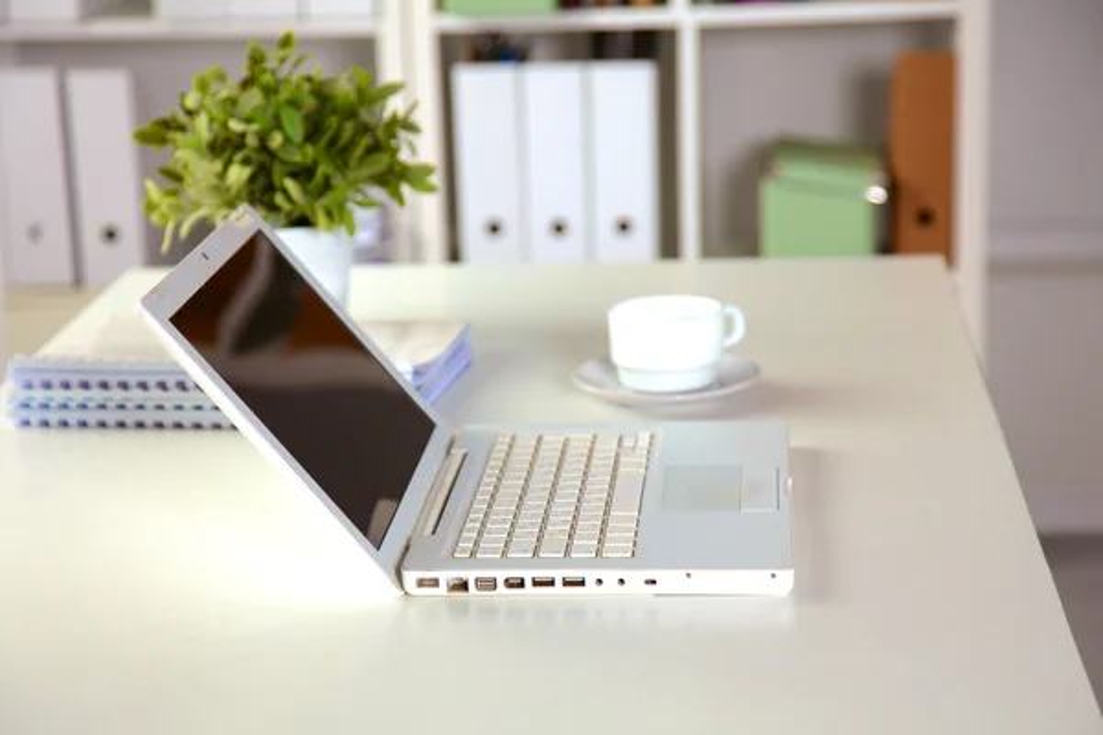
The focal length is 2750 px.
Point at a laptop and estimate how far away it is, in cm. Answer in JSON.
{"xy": [482, 467], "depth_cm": 190.6}
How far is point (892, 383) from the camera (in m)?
2.143
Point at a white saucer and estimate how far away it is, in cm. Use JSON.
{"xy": [620, 394], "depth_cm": 210.6}
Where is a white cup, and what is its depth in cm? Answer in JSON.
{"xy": [671, 340], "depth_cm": 209.5}
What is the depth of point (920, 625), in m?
1.685
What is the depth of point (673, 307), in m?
2.165
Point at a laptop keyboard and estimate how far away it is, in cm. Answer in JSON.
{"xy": [557, 497], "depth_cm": 184.6}
